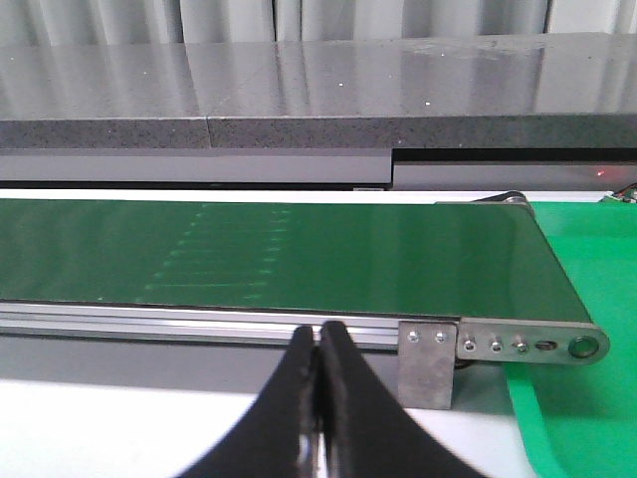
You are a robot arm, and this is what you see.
Is the spot at pixel column 570, row 389 nearer the camera than the spot at pixel column 100, row 144, or is it the reverse?
A. the spot at pixel column 100, row 144
B. the spot at pixel column 570, row 389
B
please estimate depth for the spot at pixel column 152, row 25
A. 46.1 in
B. 15.4 in
C. 79.8 in
D. 26.7 in
A
What's farther from the viewpoint: the spot at pixel column 423, row 210 or the spot at pixel column 332, row 347?
A. the spot at pixel column 332, row 347
B. the spot at pixel column 423, row 210
B
